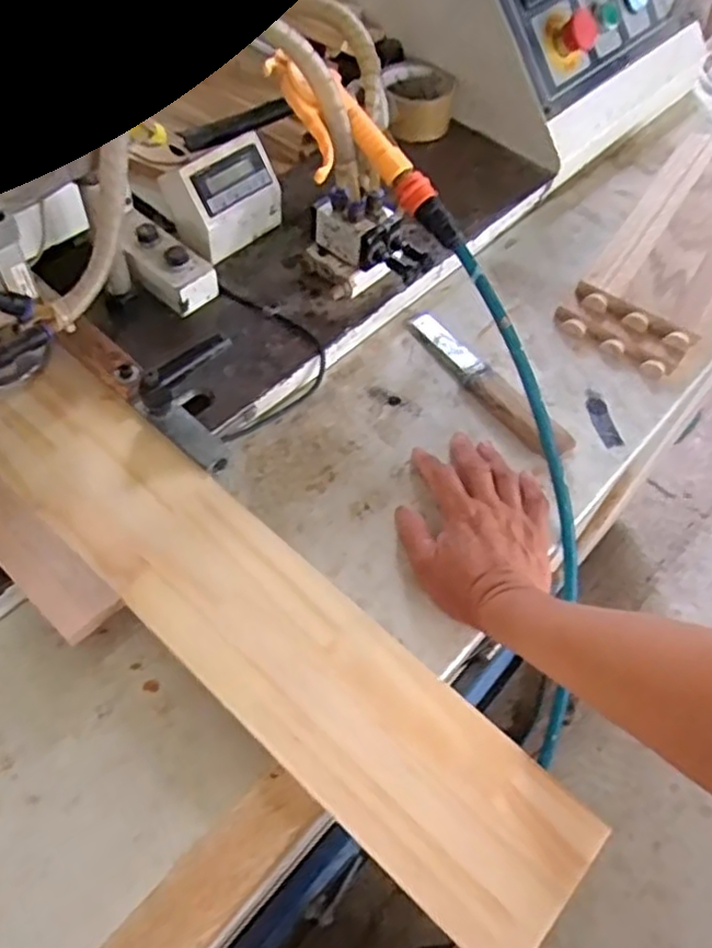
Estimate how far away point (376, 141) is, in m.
0.53
